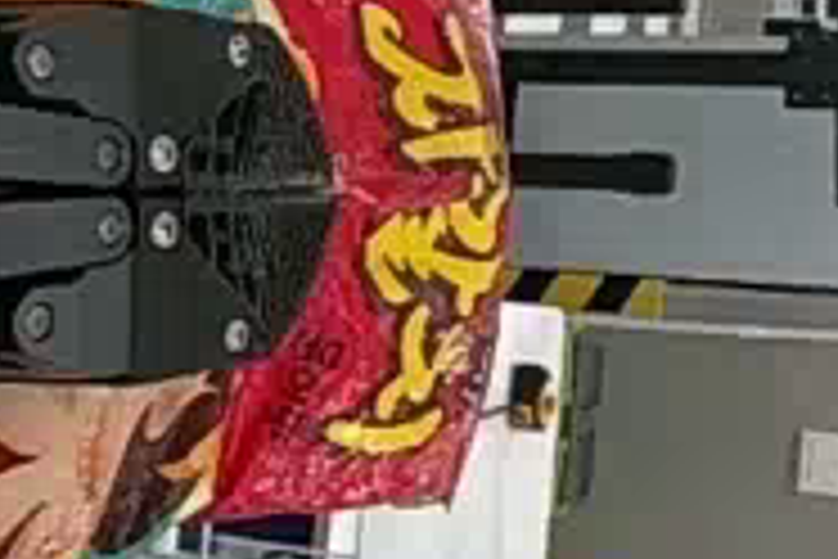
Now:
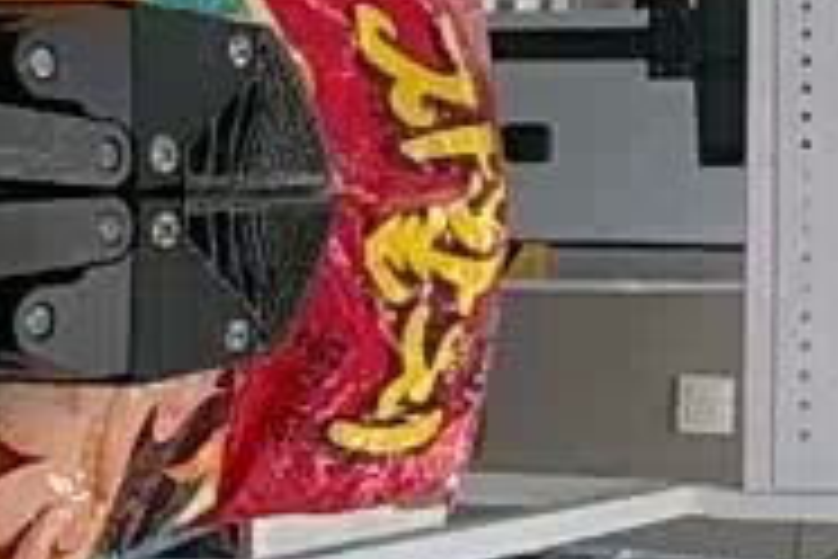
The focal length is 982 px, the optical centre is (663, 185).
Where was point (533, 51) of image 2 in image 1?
[660, 75]
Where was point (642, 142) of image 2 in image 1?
[774, 175]
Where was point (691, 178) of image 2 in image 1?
[828, 217]
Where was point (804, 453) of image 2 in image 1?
out of view
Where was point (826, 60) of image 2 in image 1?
out of view
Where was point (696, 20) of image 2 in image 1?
out of view
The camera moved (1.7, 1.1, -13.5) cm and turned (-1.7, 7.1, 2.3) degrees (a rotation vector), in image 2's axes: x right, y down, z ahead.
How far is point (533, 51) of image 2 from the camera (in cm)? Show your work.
Same point in image 1: (660, 75)
Lens distortion: small
Without the rotation = (660, 75) rotated by (1.7, -7.1, -2.3) degrees = (532, 47)
Shift in y = 47 − 51 = -4 px, too small to triangulate
Estimated depth ≈ 151.7 cm
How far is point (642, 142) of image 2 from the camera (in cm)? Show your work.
Same point in image 1: (774, 175)
Lens distortion: small
Without the rotation = (774, 175) rotated by (1.7, -7.1, -2.3) degrees = (651, 144)
Shift in x = 651 − 642 = 9 px, too small to triangulate
Estimated depth ≈ 221.5 cm
